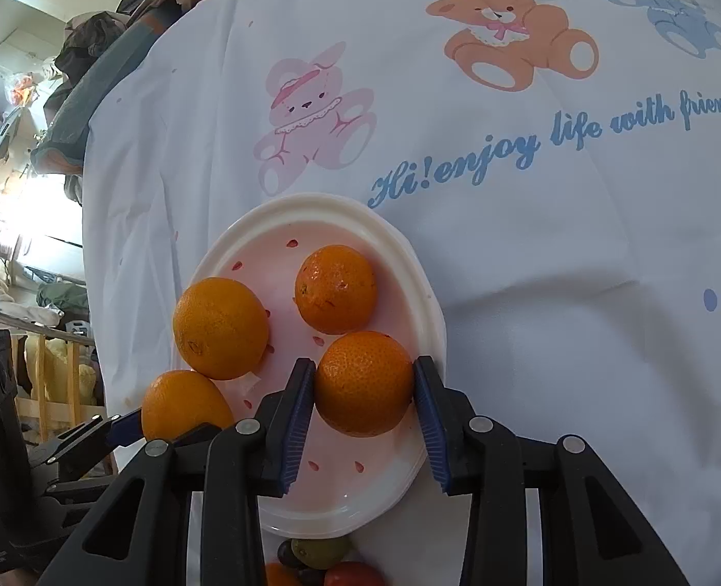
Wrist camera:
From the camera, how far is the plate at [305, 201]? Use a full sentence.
Relative to the camera, the plate at [305, 201] sits at a depth of 17.9 centimetres.

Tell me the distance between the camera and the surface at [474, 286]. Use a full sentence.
The camera's distance to the surface at [474, 286] comes out to 13.5 centimetres.

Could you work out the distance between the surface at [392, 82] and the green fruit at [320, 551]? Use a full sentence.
The straight-line distance between the surface at [392, 82] and the green fruit at [320, 551] is 29.1 centimetres.

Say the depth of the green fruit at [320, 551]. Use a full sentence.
Relative to the camera, the green fruit at [320, 551] sits at a depth of 12.9 centimetres.

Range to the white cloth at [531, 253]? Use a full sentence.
Along the camera's viewing axis, the white cloth at [531, 253] is 12.3 centimetres out.

